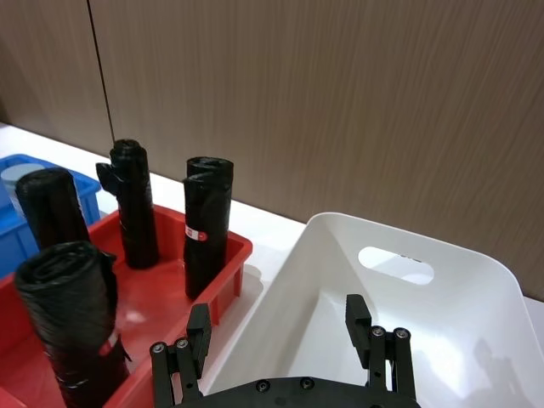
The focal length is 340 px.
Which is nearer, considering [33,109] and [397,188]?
[397,188]

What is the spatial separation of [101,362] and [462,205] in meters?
0.424

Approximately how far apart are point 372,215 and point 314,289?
0.507 feet

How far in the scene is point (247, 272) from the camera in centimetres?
44.2

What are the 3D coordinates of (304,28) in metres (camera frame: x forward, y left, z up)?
(0.404, -0.042, 0.214)

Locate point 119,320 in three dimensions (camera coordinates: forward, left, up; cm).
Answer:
(35.8, 16.3, -12.5)

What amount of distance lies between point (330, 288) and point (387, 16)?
314 millimetres

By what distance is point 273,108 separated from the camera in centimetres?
47.5

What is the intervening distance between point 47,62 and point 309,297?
0.641 m

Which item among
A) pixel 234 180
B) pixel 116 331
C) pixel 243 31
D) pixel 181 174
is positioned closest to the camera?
pixel 116 331

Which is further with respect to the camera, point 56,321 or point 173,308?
point 173,308

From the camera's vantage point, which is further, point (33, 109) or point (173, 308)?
point (33, 109)

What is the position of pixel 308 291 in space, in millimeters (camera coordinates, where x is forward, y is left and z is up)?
(394, -45, -102)

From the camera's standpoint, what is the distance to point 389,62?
0.380 meters

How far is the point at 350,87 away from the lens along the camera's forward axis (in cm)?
41.4

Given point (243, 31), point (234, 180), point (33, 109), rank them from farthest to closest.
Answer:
point (33, 109), point (234, 180), point (243, 31)

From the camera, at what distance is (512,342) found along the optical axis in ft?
0.889

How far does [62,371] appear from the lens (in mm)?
227

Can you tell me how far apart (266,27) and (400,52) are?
169mm

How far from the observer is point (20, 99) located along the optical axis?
706 millimetres

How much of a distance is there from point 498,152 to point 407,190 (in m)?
0.111

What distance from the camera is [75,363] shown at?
0.222 meters

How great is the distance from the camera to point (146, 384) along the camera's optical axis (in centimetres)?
25.9
